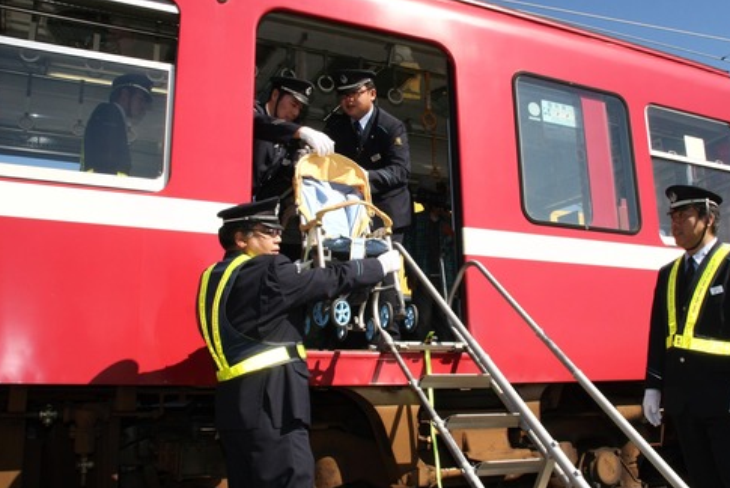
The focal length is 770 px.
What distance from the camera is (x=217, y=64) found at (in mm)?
4024

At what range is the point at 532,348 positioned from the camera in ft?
15.0

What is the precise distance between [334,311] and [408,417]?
2.40ft

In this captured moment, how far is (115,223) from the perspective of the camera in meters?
3.62

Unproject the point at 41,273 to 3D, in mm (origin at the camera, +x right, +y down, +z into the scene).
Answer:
(-1416, 127, 3454)

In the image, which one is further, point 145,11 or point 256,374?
point 145,11

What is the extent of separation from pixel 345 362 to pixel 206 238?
93 cm

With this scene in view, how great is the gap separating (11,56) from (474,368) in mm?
2827

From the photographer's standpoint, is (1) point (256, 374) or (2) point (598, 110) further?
(2) point (598, 110)

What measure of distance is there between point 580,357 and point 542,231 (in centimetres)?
81

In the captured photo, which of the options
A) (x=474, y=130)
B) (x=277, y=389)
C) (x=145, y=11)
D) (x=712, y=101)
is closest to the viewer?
(x=277, y=389)

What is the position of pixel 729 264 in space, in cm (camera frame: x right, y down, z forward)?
(183, 10, 382)

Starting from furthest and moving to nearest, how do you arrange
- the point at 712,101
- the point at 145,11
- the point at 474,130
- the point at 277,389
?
the point at 712,101 → the point at 474,130 → the point at 145,11 → the point at 277,389

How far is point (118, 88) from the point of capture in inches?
150

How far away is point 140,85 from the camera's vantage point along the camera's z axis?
3.86 m

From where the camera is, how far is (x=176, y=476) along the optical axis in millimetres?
3895

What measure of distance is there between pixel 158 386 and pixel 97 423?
34 cm

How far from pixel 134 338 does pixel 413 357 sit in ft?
4.69

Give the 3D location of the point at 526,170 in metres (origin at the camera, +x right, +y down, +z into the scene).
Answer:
(1.01, -0.46, 4.81)

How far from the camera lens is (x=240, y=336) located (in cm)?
331

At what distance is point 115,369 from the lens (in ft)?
11.6

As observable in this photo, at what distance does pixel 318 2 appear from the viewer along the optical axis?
4.36m

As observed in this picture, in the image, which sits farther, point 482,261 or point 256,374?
point 482,261
